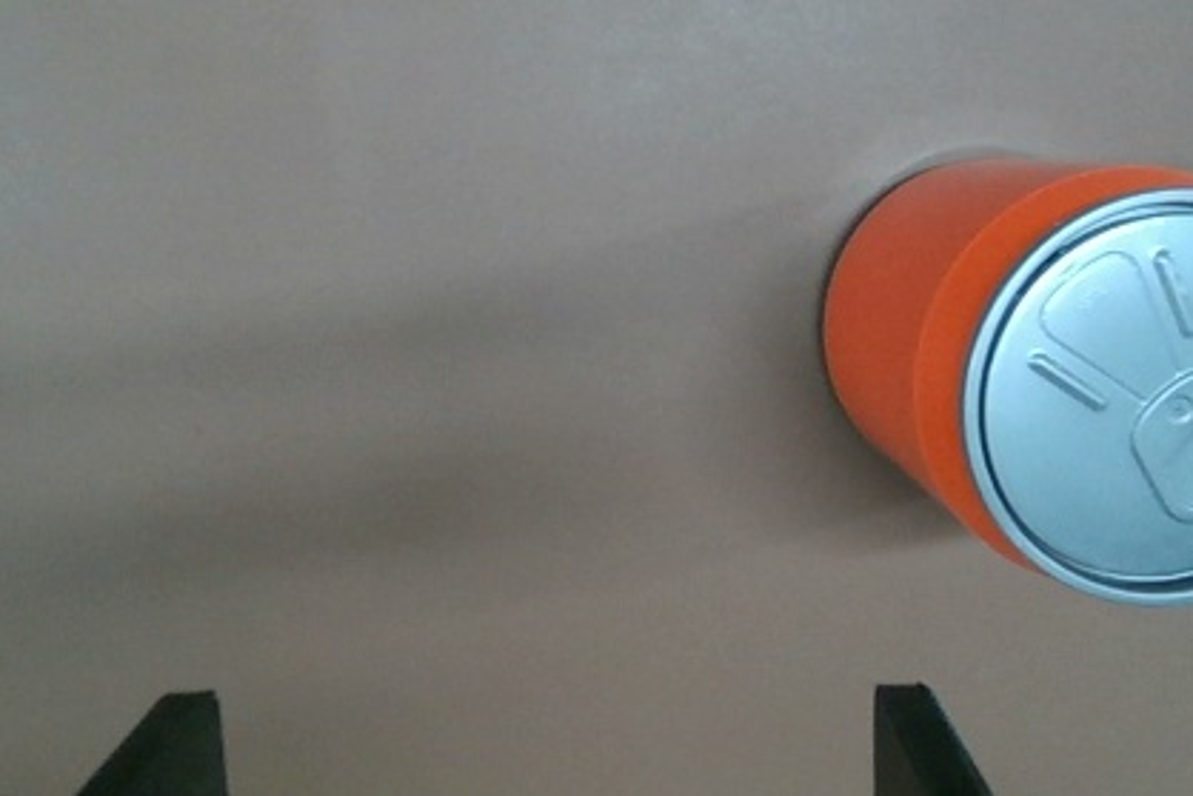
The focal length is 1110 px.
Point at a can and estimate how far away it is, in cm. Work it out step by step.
Location: (1114, 360)
Edges: (1014, 560), (1182, 173)
Apparent span = √((1182 − 1014)² + (560 − 173)²) = 422 px
Actual span ≈ 16.6 cm
Distance = focal length × actual span / apparent span = 1110 × 16.6 / 422 = 43.7 cm
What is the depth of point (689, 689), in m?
0.656
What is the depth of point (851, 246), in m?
0.604
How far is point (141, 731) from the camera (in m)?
0.211
